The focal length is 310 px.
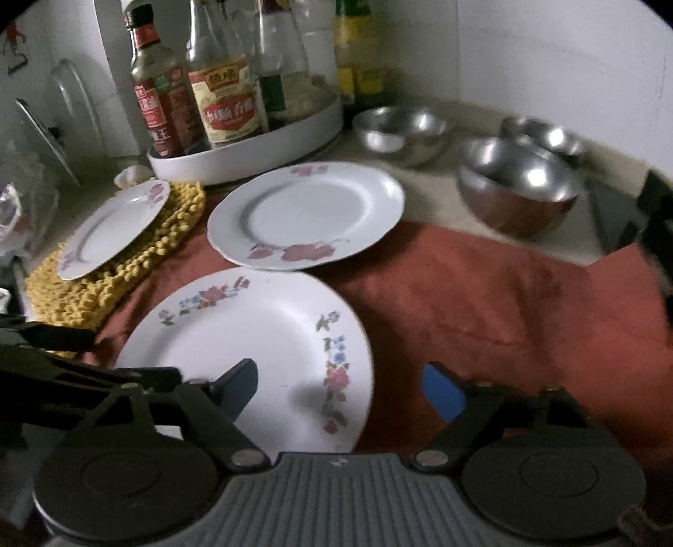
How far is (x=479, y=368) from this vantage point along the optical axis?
16.7 centimetres

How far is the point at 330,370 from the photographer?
170 millimetres

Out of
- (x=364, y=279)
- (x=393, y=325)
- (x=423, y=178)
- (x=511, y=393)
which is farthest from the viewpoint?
(x=423, y=178)

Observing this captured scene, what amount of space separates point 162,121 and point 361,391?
357mm

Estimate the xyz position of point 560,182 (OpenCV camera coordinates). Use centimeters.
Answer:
(19.5, -9.8, 21.4)

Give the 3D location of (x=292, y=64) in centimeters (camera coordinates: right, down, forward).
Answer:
(-5.2, -25.5, 28.1)

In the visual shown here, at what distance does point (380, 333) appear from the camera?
0.192 meters

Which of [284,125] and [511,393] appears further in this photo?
[284,125]

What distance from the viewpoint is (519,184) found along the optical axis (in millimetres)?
252

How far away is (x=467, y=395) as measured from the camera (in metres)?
0.089

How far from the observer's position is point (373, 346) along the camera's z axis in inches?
7.32

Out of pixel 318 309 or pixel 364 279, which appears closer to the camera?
pixel 318 309

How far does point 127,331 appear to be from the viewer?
8.22 inches

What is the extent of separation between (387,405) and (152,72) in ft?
1.293

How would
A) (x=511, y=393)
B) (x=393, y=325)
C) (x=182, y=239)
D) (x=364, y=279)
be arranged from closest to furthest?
1. (x=511, y=393)
2. (x=393, y=325)
3. (x=364, y=279)
4. (x=182, y=239)

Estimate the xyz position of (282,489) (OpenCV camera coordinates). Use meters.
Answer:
(-0.010, 0.035, 0.048)

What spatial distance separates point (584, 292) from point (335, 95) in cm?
38.4

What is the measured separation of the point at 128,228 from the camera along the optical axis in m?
0.301

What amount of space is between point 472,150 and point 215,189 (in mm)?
288

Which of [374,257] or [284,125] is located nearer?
[374,257]

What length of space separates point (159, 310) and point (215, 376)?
76 millimetres

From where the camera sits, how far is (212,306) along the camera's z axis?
213mm

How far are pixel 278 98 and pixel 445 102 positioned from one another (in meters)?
0.262
